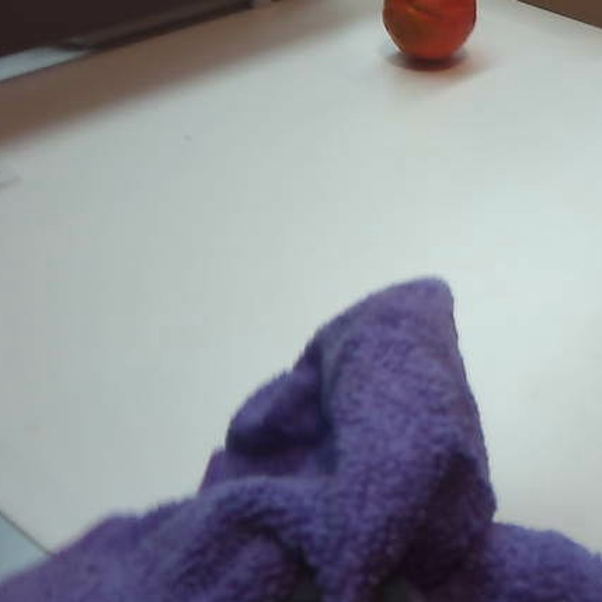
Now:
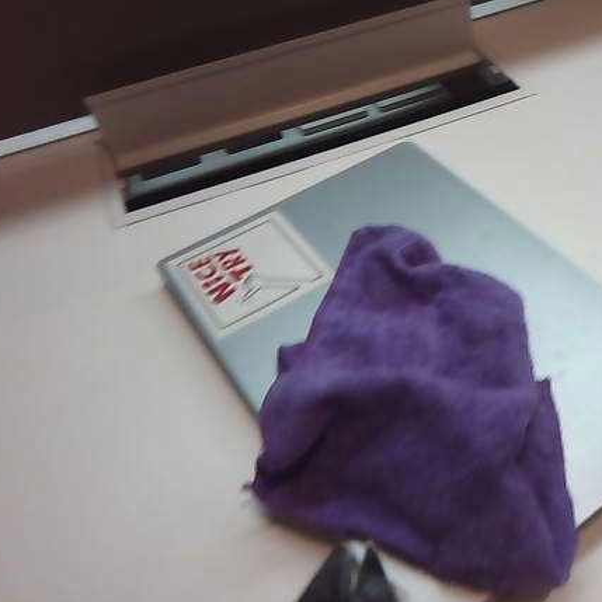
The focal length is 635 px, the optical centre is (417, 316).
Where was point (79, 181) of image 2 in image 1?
out of view
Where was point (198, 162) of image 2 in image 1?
out of view
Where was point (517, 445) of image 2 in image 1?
out of view
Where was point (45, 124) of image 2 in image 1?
out of view
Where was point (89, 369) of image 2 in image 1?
out of view
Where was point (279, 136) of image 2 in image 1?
out of view
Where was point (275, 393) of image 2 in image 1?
out of view
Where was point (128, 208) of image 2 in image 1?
out of view
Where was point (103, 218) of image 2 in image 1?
out of view
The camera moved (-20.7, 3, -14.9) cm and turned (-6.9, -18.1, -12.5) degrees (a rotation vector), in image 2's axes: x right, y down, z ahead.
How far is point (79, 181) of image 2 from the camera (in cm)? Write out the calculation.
Same point in image 1: out of view, so can't triangulate
Depth by eye: about 56.7 cm
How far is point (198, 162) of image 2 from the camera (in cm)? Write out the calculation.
Same point in image 1: out of view, so can't triangulate
Depth by eye: about 57.9 cm
